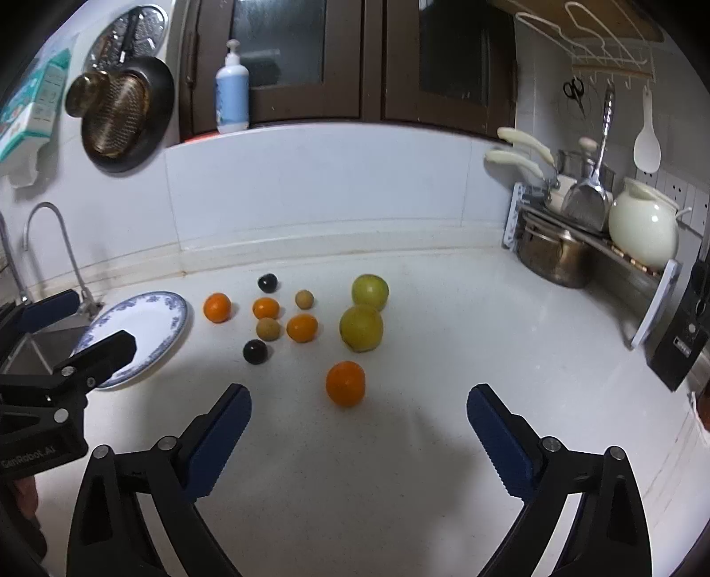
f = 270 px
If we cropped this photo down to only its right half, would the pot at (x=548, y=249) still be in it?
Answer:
yes
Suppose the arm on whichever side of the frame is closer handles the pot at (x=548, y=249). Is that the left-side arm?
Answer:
no
